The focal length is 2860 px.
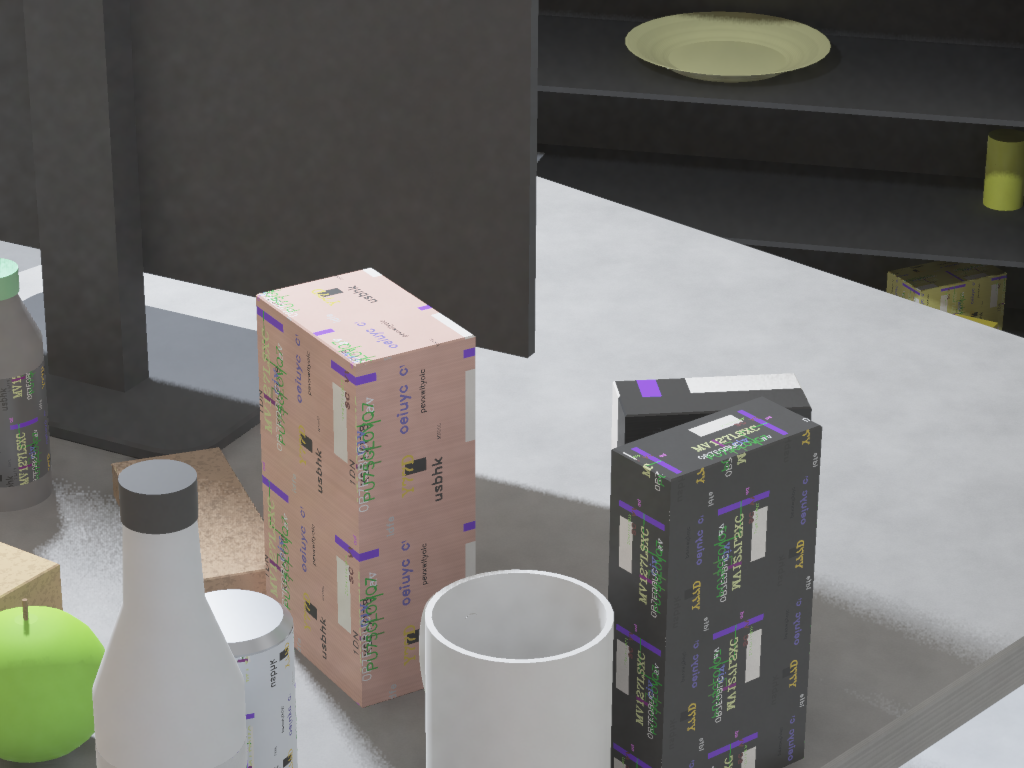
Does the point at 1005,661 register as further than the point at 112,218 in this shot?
No

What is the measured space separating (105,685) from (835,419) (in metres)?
0.669

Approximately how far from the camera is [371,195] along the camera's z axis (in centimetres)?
157.8

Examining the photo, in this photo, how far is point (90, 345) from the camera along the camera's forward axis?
168.2 centimetres

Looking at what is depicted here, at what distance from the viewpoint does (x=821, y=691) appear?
4.587 ft

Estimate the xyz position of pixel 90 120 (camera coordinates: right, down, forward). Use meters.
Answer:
(-0.239, -0.149, 1.618)

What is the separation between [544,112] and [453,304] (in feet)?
6.024

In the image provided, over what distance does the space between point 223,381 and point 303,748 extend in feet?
1.303

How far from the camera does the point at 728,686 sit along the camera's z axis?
4.230 feet

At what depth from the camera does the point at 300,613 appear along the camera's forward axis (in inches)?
55.80

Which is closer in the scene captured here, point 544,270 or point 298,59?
point 298,59

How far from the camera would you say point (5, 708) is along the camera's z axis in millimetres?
1298

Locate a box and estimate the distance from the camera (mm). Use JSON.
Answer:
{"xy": [714, 590], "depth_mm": 1261}

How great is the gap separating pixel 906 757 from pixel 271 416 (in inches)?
13.82

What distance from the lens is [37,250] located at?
3534 mm

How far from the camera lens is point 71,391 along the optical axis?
1684 mm

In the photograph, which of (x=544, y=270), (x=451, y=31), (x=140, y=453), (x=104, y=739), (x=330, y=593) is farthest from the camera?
(x=544, y=270)

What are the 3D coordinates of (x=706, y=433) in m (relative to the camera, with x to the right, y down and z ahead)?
(0.086, 0.022, 1.260)
